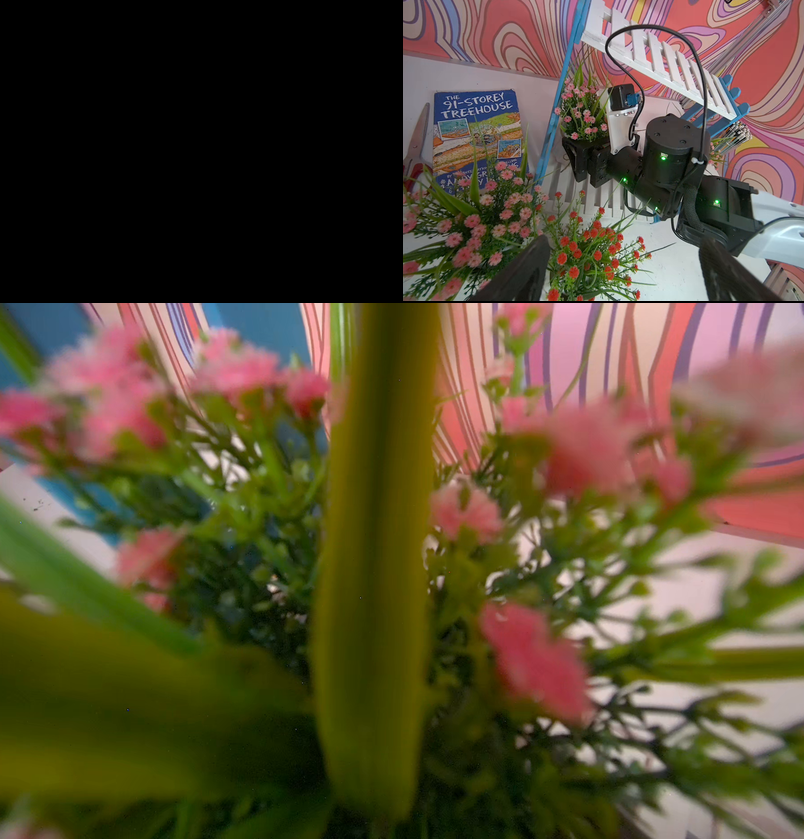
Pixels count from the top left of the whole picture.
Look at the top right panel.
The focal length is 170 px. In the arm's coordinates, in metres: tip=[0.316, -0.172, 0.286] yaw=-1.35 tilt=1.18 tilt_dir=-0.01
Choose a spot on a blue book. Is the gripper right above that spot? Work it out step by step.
Blue book: at (477, 125)
Where the gripper would land: (568, 263)
Error right in the image: about -0.179 m
Error up in the image: about 0.208 m
Image right, in the arm's axes = (cos(yaw), sin(yaw)) = (cos(-1.35), sin(-1.35)) = (0.219, -0.976)
Image up, in the arm's axes = (-sin(yaw), cos(yaw)) = (0.976, 0.219)
Move = error right * image right + error up * image up = -0.179 * (0.219, -0.976) + 0.208 * (0.976, 0.219) = (0.164, 0.220) m
Goal = tip + move = (0.316, -0.172) + (0.164, 0.220) = (0.480, 0.048) m
Length of the move = sqrt(0.164^2 + 0.220^2) = 0.274 m
Lined up (within 0.02 m)? 0.274 >= 0.02, so no
